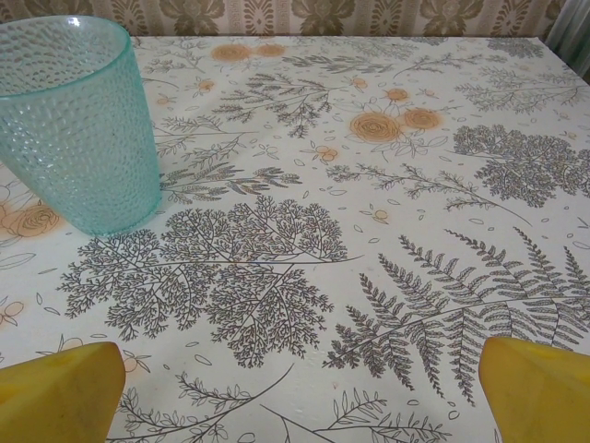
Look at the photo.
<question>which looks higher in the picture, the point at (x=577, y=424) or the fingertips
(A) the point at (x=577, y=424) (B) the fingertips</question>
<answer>(B) the fingertips</answer>
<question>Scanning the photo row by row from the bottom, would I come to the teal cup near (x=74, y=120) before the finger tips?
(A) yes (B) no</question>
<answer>(B) no</answer>
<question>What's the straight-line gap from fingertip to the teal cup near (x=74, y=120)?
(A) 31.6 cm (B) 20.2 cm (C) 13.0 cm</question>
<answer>(C) 13.0 cm</answer>
